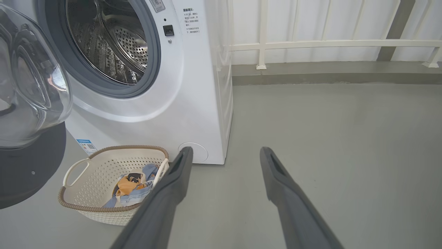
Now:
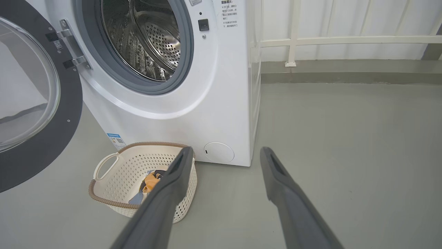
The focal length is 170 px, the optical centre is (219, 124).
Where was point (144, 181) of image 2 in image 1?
[117, 185]
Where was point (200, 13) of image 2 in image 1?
[164, 19]
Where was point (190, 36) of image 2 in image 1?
[156, 41]
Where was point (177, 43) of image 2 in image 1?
[147, 46]
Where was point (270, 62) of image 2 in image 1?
[242, 65]
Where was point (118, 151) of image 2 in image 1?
[89, 157]
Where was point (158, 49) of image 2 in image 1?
[129, 53]
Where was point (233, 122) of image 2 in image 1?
[204, 122]
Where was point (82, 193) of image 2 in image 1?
[51, 203]
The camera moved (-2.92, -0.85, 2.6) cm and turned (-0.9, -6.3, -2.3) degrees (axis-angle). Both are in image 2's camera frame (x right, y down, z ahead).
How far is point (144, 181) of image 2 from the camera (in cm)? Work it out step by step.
Same point in image 1: (117, 185)
Lens distortion: small
With the camera's turn undone = (117, 185) rotated by (0.9, 6.3, 2.3) degrees = (139, 175)
Disparity in y = 175 − 181 = -6 px, too small to triangulate
Depth ≈ 49.8 cm
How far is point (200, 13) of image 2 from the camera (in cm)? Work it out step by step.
Same point in image 1: (164, 19)
Lens distortion: small
With the camera's turn undone = (164, 19) rotated by (0.9, 6.3, 2.3) degrees = (188, 17)
Disparity in x = 188 − 200 = -12 px
Pixels from centre = 188 − 219 = -31 px
Depth = (focal length × move right − pixels from centre × move ahead) ÷ disparity = (170 × (-2.92) − (-31) × 2.6) ÷ (-12) = (-496.4 − (-80.6)) ÷ (-12) = -415.8 ÷ (-12) = 34.6 cm
